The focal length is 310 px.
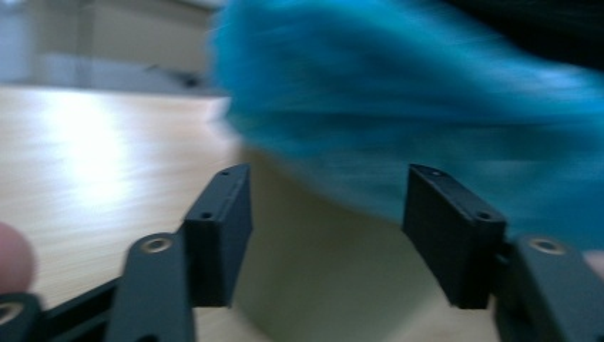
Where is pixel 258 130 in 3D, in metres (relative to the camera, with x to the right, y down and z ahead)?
(-0.016, -0.015, 0.120)

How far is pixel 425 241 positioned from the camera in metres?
0.086

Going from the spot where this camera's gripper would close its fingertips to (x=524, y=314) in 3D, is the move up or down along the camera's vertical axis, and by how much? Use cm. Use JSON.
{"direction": "down", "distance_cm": 2.0}

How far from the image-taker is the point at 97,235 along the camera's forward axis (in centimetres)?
22.5

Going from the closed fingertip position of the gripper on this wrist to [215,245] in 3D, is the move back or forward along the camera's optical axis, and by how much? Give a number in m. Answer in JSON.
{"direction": "back", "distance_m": 0.041}

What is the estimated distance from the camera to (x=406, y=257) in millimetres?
148

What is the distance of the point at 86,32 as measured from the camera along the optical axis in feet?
4.121

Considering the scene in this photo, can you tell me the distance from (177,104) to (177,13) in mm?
1232

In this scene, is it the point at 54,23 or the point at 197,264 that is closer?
the point at 197,264

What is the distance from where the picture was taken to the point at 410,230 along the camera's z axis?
95mm

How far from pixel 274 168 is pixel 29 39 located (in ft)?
5.453

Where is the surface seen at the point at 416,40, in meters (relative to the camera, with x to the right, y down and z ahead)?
(0.034, -0.037, 0.088)

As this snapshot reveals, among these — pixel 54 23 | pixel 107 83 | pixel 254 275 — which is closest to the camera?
pixel 254 275

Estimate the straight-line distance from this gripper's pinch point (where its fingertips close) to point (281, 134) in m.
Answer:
0.027

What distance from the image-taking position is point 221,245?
0.072 m

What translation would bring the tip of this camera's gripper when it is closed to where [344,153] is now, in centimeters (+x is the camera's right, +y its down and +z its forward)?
(0.6, -1.3, 0.9)

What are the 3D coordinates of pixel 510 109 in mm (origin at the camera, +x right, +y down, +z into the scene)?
(69, -20, 101)

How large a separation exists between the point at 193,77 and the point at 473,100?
8.811 ft

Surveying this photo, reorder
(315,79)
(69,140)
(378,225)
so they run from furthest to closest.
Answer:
(69,140) → (378,225) → (315,79)

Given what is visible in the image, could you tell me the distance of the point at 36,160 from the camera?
26.7cm

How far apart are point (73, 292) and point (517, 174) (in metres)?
0.240

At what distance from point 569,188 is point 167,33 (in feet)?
5.513

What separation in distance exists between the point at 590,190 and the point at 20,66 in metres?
2.401

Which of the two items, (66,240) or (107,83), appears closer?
(66,240)

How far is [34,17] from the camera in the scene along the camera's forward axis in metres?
1.183

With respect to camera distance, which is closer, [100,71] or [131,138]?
[131,138]

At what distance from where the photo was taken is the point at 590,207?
0.301ft
